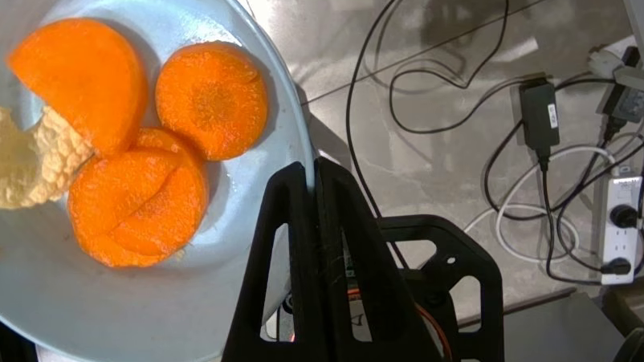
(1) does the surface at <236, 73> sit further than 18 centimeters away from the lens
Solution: no
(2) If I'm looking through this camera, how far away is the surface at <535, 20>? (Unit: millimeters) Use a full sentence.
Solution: The range from the camera to the surface at <535, 20> is 901 millimeters.
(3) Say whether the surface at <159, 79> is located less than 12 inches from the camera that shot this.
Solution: yes
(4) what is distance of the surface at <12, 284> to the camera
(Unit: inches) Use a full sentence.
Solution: Relative to the camera, the surface at <12, 284> sits at a depth of 5.9 inches.
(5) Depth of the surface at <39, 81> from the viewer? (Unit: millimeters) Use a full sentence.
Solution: The distance from the camera to the surface at <39, 81> is 138 millimeters.
